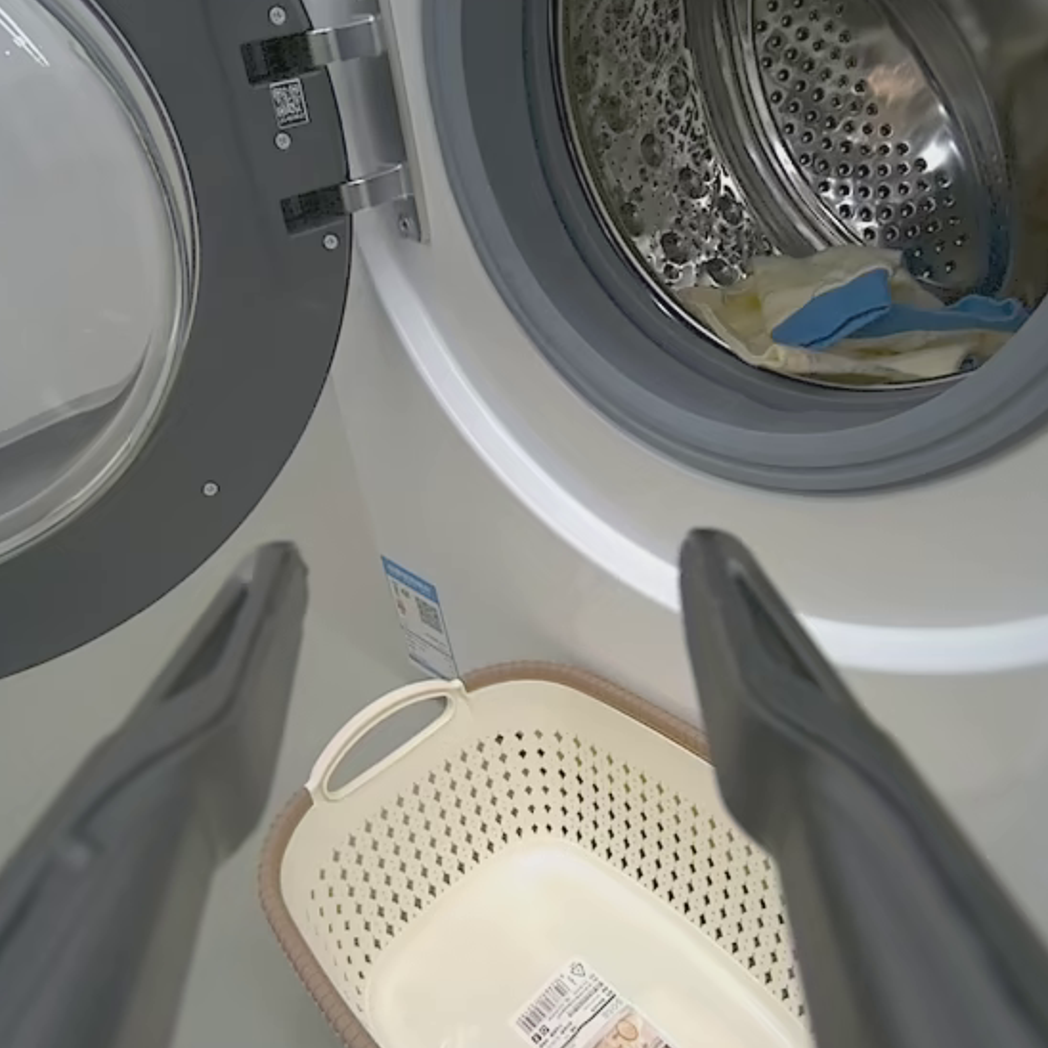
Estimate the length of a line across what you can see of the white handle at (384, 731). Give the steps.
Physical span ≈ 10.3 cm
Edges: (307, 787), (454, 681)
Apparent span = √((454 − 307)² + (787 − 681)²) = 181 px
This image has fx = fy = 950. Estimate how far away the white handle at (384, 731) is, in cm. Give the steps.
Depth = focal length × physical span / apparent span = 950 × 10.3 / 181 = 54.1 cm
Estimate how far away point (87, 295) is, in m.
0.430
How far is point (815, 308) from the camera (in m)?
0.533
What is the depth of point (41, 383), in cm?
43.3
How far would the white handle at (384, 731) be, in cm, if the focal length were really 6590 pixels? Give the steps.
Depth = focal length × physical span / apparent span = 6590 × 10.3 / 181 = 375.0 cm
